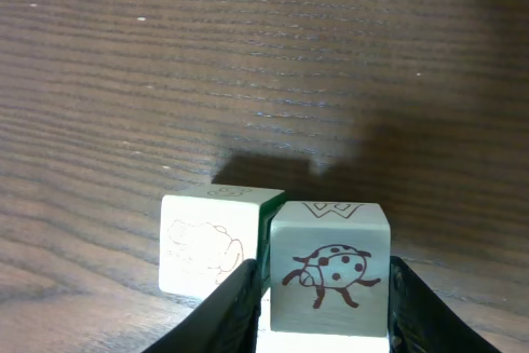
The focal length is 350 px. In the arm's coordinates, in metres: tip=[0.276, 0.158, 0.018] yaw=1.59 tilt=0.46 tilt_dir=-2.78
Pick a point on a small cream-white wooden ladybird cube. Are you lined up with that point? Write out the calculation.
Small cream-white wooden ladybird cube: pixel (328, 261)
Going straight down, the gripper lands at: (315, 288)
Gap right in the picture ≈ 0.004 m
Gap up in the picture ≈ 0.009 m
Picture right, in the arm's axes = (cos(yaw), sin(yaw)) = (cos(1.59), sin(1.59)) = (-0.019, 1.000)
Picture up, in the arm's axes = (-sin(yaw), cos(yaw)) = (-1.000, -0.019)
Move = gap right × picture right + gap up × picture up = 0.004 × (-0.019, 1.000) + 0.009 × (-1.000, -0.019) = (-0.009, 0.004) m
Target = tip + move = (0.276, 0.158) + (-0.009, 0.004) = (0.267, 0.162) m
Distance to move = √((-0.009)² + 0.004²) = 0.010 m
Lined up (within 0.02 m)? 0.010 < 0.02, so yes
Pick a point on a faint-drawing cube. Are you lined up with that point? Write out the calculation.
Faint-drawing cube: pixel (208, 242)
Going straight down, the gripper lands at: (315, 288)
Gap right in the picture ≈ -0.030 m
Gap up in the picture ≈ 0.012 m
Picture right, in the arm's axes = (cos(yaw), sin(yaw)) = (cos(1.59), sin(1.59)) = (-0.019, 1.000)
Picture up, in the arm's axes = (-sin(yaw), cos(yaw)) = (-1.000, -0.019)
Move = gap right × picture right + gap up × picture up = -0.030 × (-0.019, 1.000) + 0.012 × (-1.000, -0.019) = (-0.011, -0.030) m
Target = tip + move = (0.276, 0.158) + (-0.011, -0.030) = (0.265, 0.128) m
Distance to move = √((-0.011)² + (-0.030)²) = 0.032 m
Lined up (within 0.02 m)? 0.032 ≥ 0.02, so no
